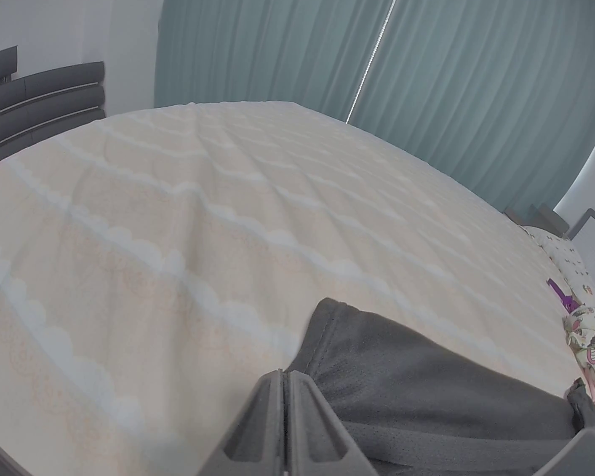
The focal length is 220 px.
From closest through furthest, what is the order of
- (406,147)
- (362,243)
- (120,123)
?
1. (362,243)
2. (120,123)
3. (406,147)

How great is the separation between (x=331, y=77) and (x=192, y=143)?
1.319 m

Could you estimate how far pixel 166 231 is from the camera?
142mm

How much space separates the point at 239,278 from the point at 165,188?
0.124 metres

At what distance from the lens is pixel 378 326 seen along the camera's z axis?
130 mm

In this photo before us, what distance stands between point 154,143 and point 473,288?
46.7 cm

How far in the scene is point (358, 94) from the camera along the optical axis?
121.5 cm

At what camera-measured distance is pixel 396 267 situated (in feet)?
0.656

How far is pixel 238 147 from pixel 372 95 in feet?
4.198

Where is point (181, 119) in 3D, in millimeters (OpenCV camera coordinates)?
(-221, -239, 372)

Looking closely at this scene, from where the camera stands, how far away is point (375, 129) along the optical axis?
130.2cm

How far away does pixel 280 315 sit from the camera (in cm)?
12.5

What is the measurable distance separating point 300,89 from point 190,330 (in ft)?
5.150

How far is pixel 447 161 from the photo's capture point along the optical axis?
1.258 metres

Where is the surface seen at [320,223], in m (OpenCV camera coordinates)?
(0.022, -0.014, 0.212)

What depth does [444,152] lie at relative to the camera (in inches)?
48.61

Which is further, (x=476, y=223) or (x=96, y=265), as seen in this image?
(x=476, y=223)

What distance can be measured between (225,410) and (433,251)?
27.9 cm

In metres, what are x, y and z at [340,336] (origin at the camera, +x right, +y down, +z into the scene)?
(0.026, 0.057, 0.119)

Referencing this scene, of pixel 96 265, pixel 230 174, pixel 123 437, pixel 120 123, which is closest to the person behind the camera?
pixel 123 437

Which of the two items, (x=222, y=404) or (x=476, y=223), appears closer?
(x=222, y=404)

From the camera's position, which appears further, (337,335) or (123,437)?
(337,335)

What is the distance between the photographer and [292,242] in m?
0.178
